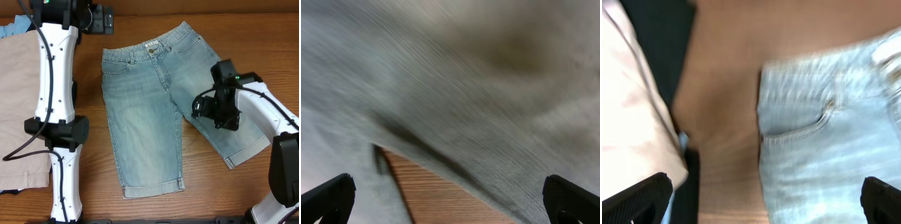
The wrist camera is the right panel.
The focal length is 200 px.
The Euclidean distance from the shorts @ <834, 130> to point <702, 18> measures 9.6 in.
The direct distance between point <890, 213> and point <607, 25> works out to 13.3 in.
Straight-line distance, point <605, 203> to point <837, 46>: 11.4 in.
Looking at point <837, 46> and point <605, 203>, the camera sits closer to point <605, 203>.
